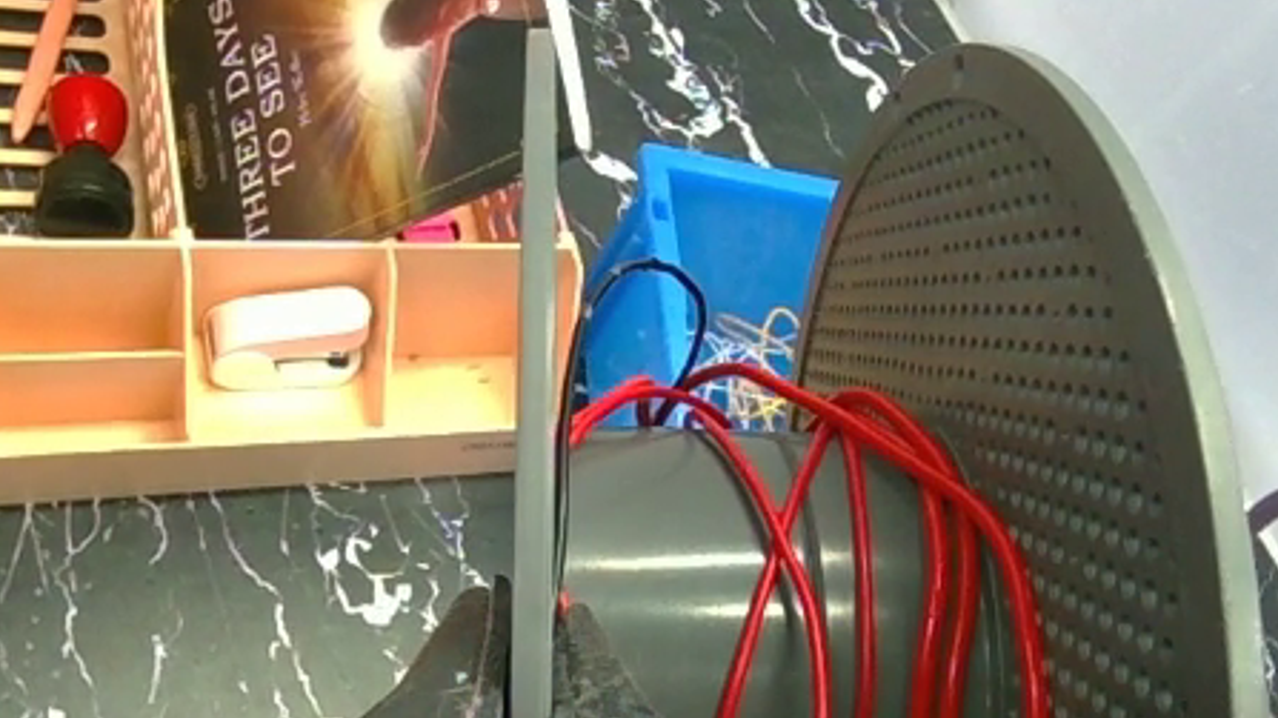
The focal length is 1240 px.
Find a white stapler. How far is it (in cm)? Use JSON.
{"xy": [287, 338], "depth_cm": 49.9}
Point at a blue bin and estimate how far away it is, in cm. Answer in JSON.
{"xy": [724, 215], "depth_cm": 56.6}
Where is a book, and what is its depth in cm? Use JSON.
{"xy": [353, 15], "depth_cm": 48.9}
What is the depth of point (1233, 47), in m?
0.73
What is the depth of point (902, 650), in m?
0.17
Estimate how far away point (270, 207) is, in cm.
51.9
